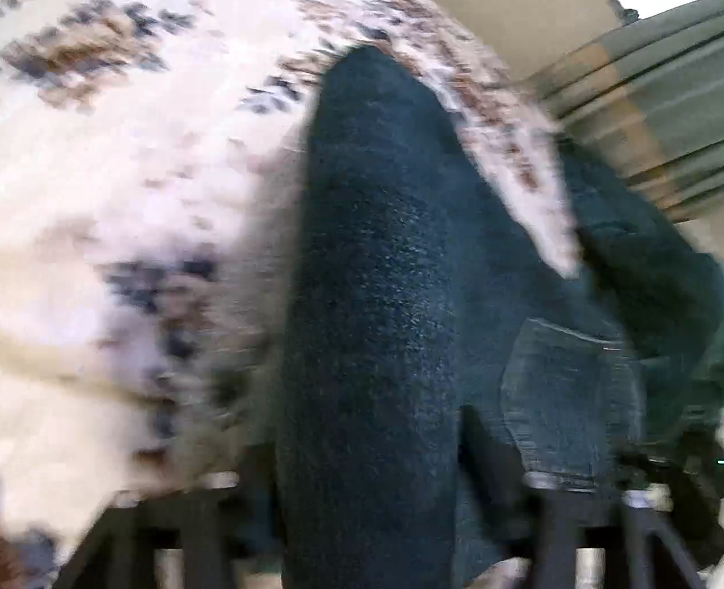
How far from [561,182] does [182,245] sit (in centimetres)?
82.8

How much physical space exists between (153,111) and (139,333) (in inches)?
8.16

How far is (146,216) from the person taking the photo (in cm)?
22.1

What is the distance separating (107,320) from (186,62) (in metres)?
0.288

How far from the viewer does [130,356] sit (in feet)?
0.626

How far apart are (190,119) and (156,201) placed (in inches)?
3.91

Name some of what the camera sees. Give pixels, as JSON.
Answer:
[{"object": "striped curtain", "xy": [715, 107]}, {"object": "floral bedspread", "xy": [91, 175]}]

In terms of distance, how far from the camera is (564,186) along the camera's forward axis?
0.702 meters

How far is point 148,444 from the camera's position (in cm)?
18.2

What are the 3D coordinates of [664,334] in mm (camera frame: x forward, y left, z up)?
(428, -529, -59)

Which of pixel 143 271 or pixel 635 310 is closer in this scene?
pixel 143 271

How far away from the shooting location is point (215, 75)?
0.978 feet

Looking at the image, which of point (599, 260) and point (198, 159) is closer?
point (198, 159)

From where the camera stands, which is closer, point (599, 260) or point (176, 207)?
point (176, 207)

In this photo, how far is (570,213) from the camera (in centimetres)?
63.8

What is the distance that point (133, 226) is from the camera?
0.701 ft

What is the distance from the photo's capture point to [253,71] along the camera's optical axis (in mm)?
329

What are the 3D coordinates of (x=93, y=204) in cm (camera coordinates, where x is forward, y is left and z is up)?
(19.7, 20.5, 7.3)
